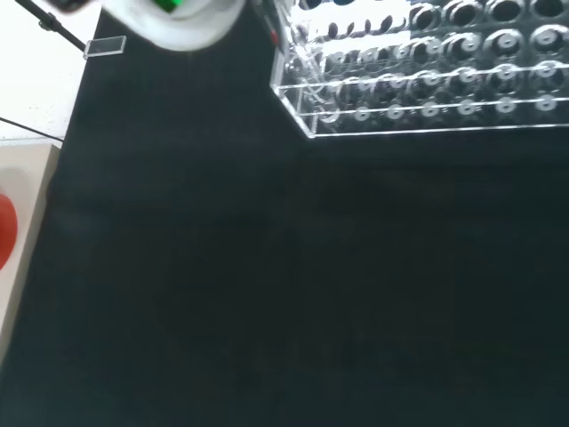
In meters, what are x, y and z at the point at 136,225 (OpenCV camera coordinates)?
(-0.122, 0.009, 0.443)

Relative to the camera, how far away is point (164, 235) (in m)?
0.43

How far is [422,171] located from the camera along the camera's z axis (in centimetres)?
36.7

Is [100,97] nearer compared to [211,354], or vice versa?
[211,354]

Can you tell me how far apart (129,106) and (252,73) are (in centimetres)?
12.1

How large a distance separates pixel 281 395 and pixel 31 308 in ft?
0.77

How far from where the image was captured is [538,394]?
11.88 inches

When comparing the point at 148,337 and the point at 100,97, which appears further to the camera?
the point at 100,97

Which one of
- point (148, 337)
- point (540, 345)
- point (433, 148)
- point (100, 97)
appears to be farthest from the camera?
point (100, 97)

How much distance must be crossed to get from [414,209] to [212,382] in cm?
18.1

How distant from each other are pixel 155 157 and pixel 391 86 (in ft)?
0.68

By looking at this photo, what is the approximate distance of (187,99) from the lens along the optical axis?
0.47 metres

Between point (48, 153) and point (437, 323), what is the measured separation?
1.243ft

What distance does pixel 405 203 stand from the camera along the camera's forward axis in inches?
14.34

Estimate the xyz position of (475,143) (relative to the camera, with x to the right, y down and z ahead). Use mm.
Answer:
(124, -47, 360)

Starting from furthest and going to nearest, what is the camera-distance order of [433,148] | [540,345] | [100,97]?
[100,97] > [433,148] > [540,345]

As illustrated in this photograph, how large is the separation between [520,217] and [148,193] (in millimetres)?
282

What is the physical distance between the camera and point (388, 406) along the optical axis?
0.33 metres

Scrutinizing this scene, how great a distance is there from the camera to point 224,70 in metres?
0.46

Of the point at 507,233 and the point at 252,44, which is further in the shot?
the point at 252,44

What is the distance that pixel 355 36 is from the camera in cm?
35.9

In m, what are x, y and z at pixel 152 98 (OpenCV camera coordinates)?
(-0.119, -0.103, 0.482)

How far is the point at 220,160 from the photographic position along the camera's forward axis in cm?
43.3
